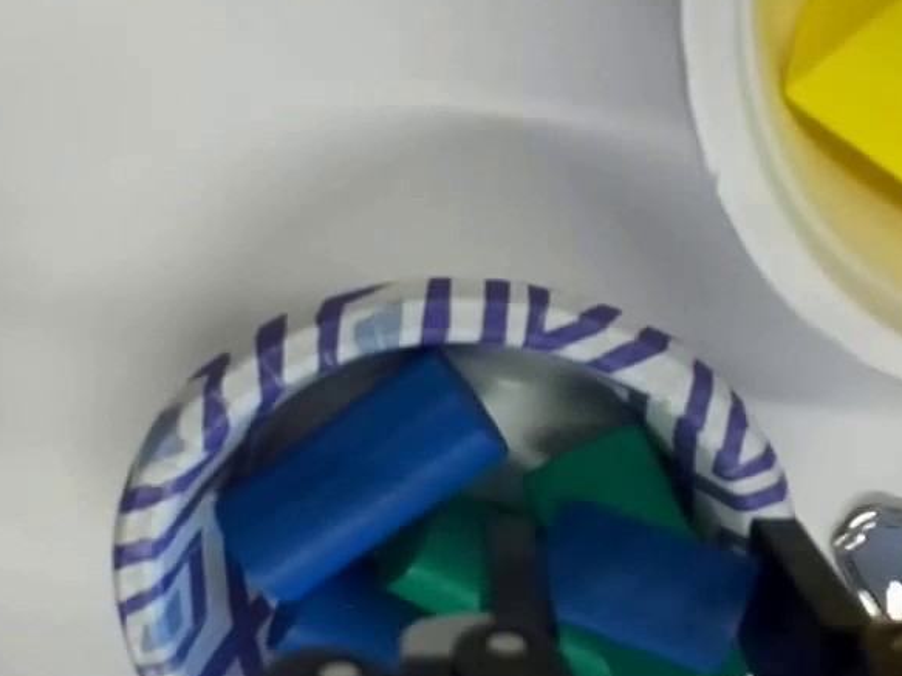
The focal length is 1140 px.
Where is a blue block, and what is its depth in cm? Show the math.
Location: (649, 590)
Edge pixels: (621, 645), (660, 527)
Size in the image = sqrt((660 - 621)^2 + (645 - 527)^2) = 124 px
Physical size ≈ 1.9 cm
Distance = focal length * physical size / size in the image = 1140 * 1.9 / 124 = 17.5 cm
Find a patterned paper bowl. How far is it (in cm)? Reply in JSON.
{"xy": [153, 590], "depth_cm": 21.1}
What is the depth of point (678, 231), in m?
0.242
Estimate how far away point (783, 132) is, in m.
0.190
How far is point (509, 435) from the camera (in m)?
0.255
